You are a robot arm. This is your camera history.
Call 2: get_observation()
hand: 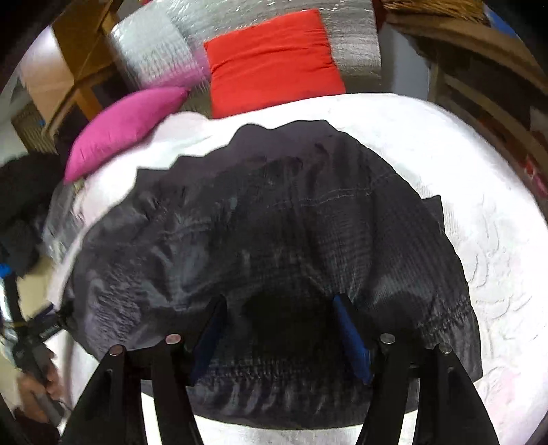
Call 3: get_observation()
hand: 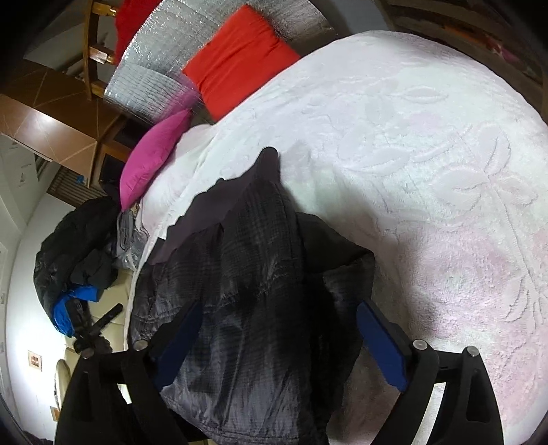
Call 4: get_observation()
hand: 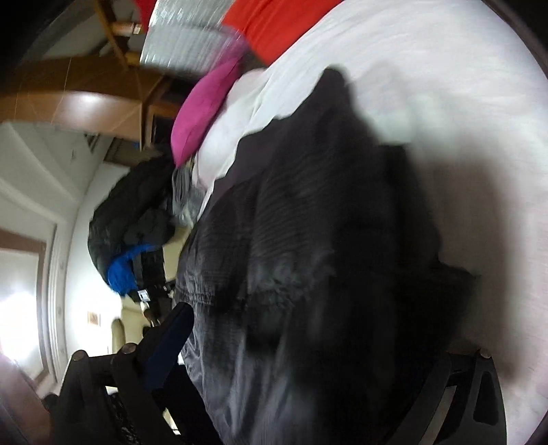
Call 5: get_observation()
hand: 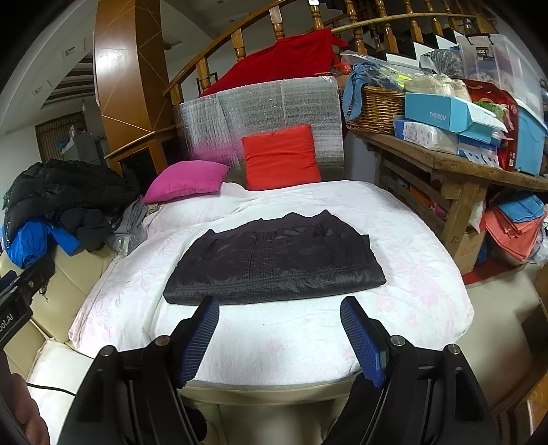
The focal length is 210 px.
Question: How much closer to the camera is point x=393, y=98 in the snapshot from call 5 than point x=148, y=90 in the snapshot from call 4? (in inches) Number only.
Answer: 4.2

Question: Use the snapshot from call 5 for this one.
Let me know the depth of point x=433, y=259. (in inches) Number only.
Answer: 17.9

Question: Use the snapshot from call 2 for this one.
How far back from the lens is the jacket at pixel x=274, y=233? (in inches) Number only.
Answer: 5.4

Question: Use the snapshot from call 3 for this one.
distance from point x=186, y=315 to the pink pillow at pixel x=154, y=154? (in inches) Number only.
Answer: 26.1

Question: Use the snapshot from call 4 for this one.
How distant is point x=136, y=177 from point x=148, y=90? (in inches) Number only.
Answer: 18.1

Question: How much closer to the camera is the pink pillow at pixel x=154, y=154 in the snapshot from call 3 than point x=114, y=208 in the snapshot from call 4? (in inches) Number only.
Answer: 7.1

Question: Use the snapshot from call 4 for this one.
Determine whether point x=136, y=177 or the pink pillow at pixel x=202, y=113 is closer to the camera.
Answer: pink pillow at pixel x=202, y=113

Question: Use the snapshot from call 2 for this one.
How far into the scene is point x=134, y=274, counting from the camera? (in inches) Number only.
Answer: 5.7

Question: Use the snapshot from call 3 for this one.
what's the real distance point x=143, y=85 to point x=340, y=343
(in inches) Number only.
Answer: 44.9

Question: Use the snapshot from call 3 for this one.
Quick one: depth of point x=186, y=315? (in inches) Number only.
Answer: 3.6

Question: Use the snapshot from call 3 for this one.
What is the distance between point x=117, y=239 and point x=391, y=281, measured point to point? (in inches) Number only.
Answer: 38.2

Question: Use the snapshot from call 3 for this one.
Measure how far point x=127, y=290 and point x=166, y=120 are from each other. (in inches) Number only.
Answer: 29.3

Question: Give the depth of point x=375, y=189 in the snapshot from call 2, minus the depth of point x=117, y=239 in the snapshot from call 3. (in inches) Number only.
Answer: -22.6

